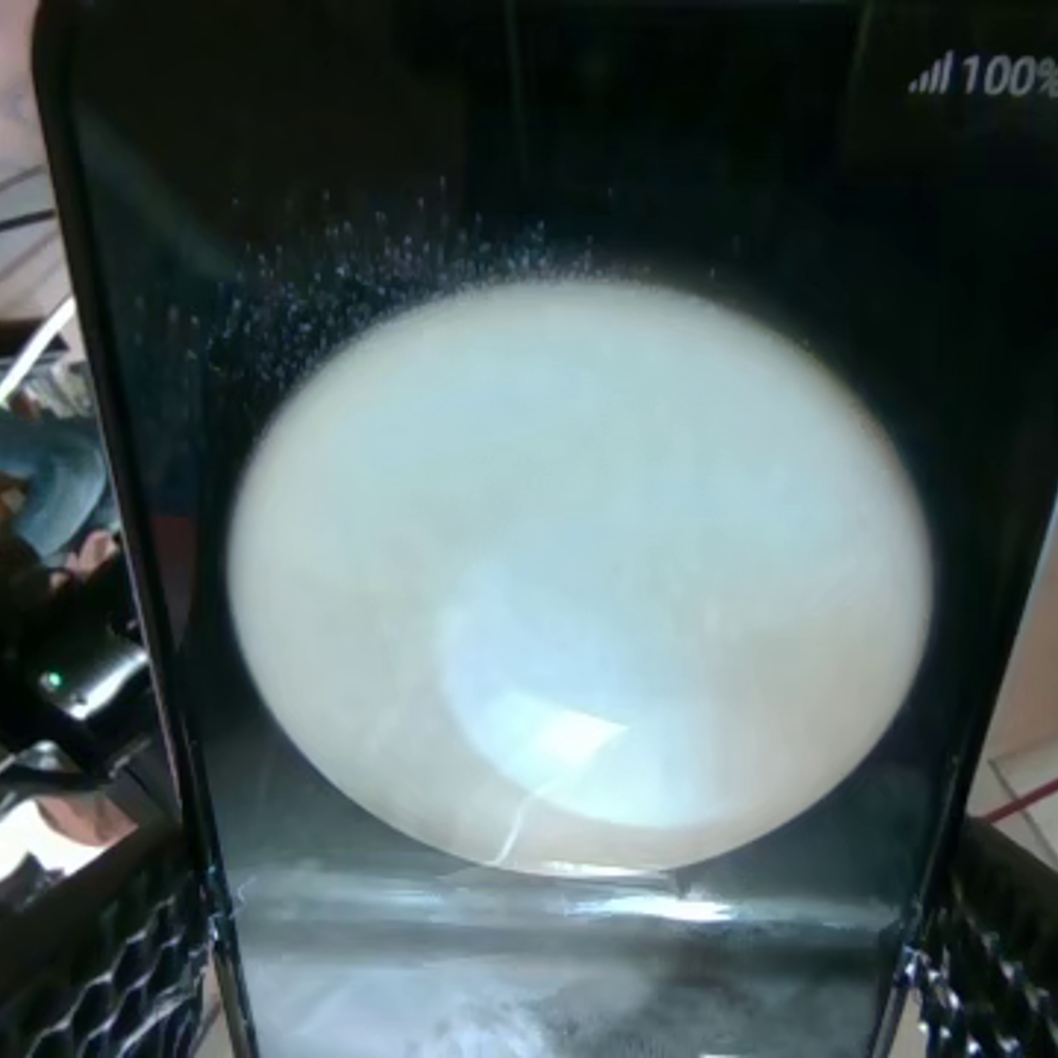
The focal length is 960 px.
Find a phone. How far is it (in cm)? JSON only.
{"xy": [853, 171], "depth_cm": 6.3}
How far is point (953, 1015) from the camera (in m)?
0.09
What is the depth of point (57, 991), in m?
0.07
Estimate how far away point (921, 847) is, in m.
0.09
